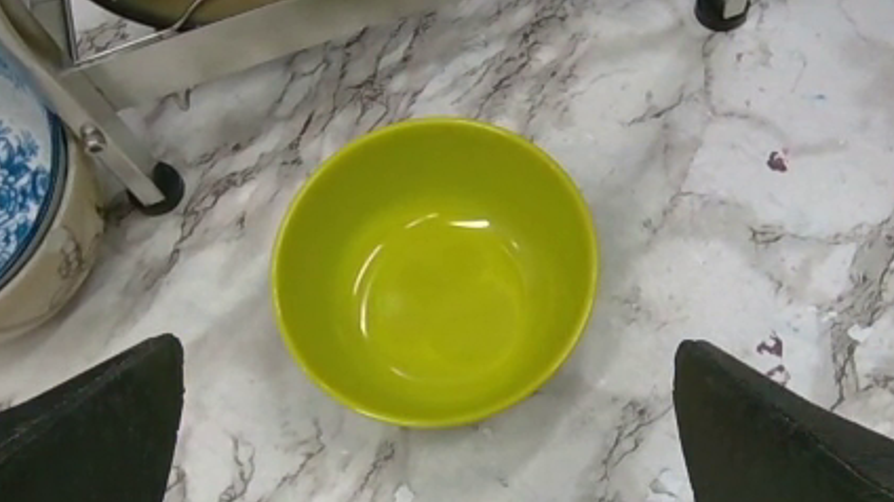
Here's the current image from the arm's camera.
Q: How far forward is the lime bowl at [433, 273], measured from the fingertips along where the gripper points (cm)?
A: For the fingertips to be even with the lime bowl, the arm must advance 12 cm.
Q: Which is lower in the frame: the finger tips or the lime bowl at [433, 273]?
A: In the frame, the finger tips appear lower than the lime bowl at [433, 273].
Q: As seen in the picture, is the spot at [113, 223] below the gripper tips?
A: No.
